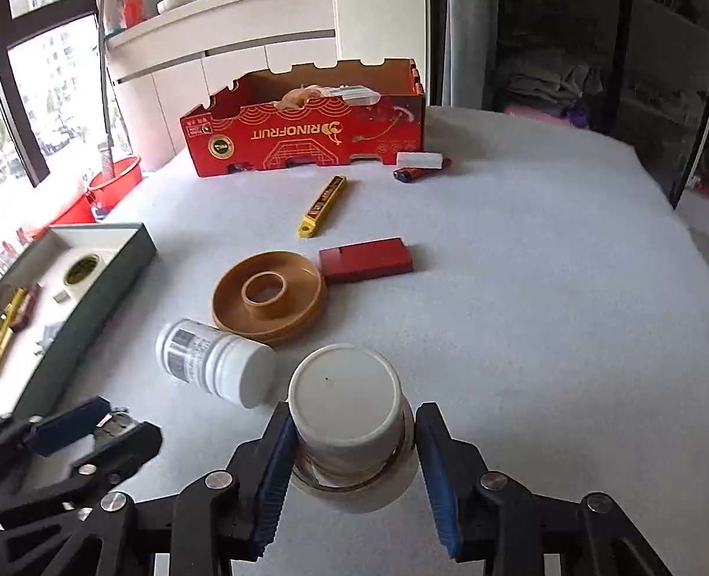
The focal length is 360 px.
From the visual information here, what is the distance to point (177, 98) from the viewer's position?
1233mm

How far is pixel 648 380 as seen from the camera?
187 mm

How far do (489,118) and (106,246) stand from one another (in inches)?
22.64

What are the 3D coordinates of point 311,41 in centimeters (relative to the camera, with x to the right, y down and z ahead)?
(-14.0, -81.7, 98.2)

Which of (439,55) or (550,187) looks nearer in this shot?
(550,187)

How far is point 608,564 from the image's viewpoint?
0.040 m

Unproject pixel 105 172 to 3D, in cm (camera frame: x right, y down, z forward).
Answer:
(-111.8, -54.8, 128.7)

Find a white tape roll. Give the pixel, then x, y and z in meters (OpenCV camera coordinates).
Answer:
(354,490), at (0.000, 0.067, 0.106)

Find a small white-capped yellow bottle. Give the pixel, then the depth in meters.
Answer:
(345, 397), 0.099 meters

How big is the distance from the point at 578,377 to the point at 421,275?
137 millimetres

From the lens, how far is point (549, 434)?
0.175m

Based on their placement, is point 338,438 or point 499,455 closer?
point 338,438

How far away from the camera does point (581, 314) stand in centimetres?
23.4

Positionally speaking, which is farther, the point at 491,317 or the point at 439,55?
the point at 439,55

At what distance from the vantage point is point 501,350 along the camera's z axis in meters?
0.219

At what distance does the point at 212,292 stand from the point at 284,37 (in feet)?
3.688

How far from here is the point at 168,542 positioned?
0.187 feet

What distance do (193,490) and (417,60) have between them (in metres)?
1.060

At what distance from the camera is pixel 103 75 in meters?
1.112
